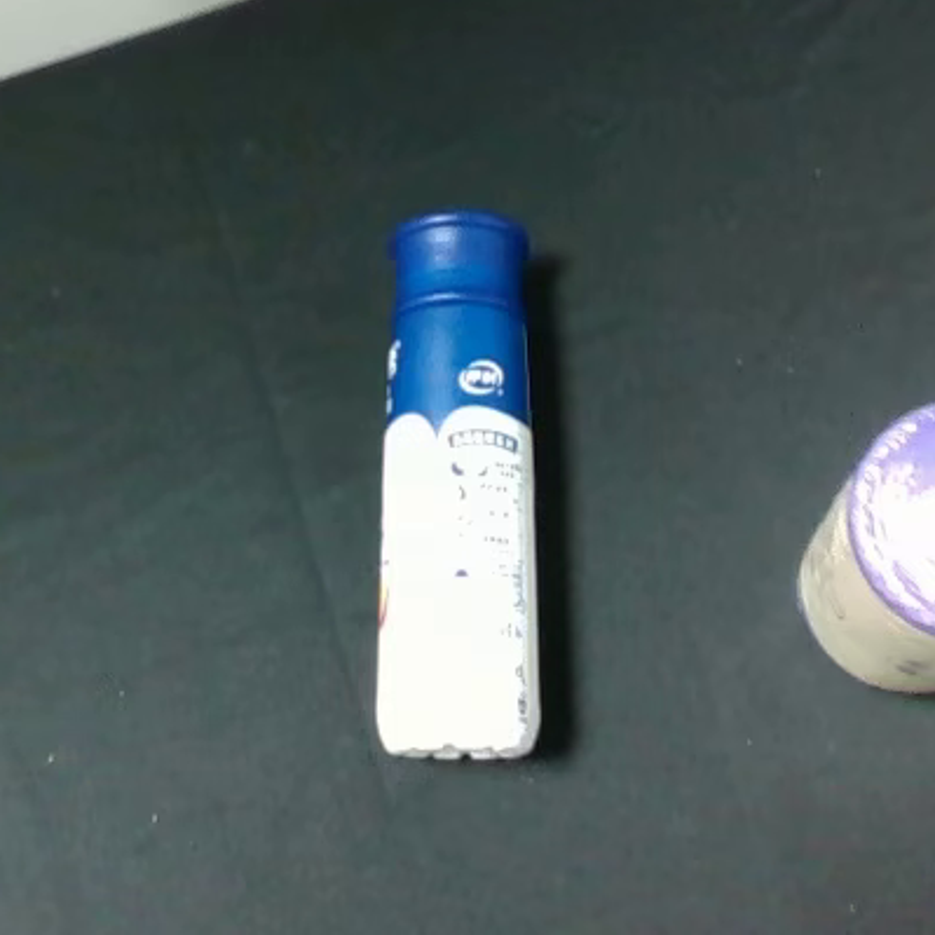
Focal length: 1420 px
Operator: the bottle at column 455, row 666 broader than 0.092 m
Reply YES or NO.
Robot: NO
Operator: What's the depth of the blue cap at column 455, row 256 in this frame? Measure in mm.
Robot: 474 mm
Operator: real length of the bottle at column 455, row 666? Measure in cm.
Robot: 17.6 cm
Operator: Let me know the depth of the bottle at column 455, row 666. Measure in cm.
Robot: 42.9 cm
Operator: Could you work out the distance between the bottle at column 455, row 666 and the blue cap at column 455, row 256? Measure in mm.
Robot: 135 mm
